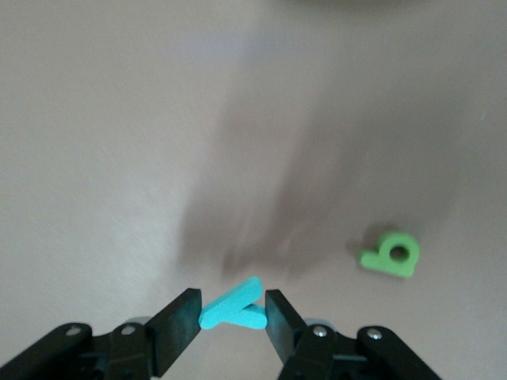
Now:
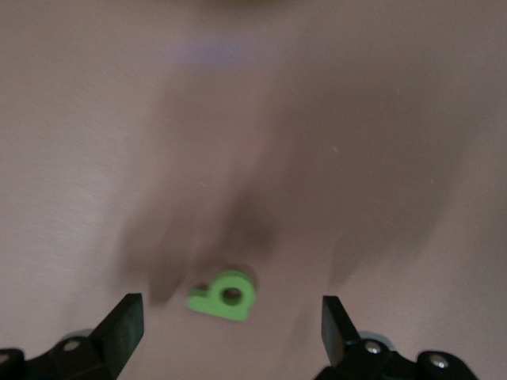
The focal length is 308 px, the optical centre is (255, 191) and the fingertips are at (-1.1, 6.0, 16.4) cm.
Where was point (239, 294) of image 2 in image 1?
[404, 252]
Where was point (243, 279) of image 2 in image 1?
[407, 237]
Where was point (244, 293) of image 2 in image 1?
[409, 249]
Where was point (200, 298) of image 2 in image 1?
[371, 256]
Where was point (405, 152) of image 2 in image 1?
out of view
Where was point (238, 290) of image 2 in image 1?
[403, 247]
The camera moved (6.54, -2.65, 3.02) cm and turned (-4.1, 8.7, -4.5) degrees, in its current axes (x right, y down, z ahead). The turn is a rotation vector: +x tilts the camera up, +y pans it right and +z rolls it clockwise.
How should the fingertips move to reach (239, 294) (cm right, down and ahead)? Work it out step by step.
Same point in image 1: (404, 252)
Lens distortion: small
Corrected for the turn = (404, 252) rotated by (4.1, -8.7, 4.5) degrees = (345, 235)
Parallax in x = 345 - 239 = 106 px
Pixels from centre = 345 - 255 = 90 px
Depth = (focal length · move right - pixels from centre · move ahead) / parallax = (308 · 6.54 - 90 · 3.02) / 106 = (2014.32 - 271.8) / 106 = 1742.52 / 106 = 16.4 cm
Right of the camera = (x - centre x) · depth / focal length = (239 - 255) · 16.4 / 308 = -0.9 cm
Down from the camera = (y - centre y) · depth / focal length = (294 - 191) · 16.4 / 308 = 5.5 cm
Offset = (right, down, depth) - fingertips = (-0.9, 5.5, 16.4) - (-1.1, 6.0, 16.4) = (0.2, -0.5, 0.0) cm
Is that point where the fingertips would close? yes
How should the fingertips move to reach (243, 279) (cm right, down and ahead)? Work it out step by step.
Same point in image 1: (407, 237)
Lens distortion: small
Corrected for the turn = (407, 237) rotated by (4.1, -8.7, 4.5) degrees = (349, 222)
Parallax in x = 349 - 243 = 106 px
Pixels from centre = 349 - 255 = 94 px
Depth = (focal length · move right - pixels from centre · move ahead) / parallax = (308 · 6.54 - 94 · 3.02) / 106 = (2014.32 - 283.88) / 106 = 1730.44 / 106 = 16.3 cm
Right of the camera = (x - centre x) · depth / focal length = (243 - 255) · 16.3 / 308 = -0.6 cm
Down from the camera = (y - centre y) · depth / focal length = (279 - 191) · 16.3 / 308 = 4.7 cm
Offset = (right, down, depth) - fingertips = (-0.6, 4.7, 16.3) - (-1.1, 6.0, 16.4) = (0.5, -1.3, -0.1) cm
Is that point where the fingertips would close? maybe
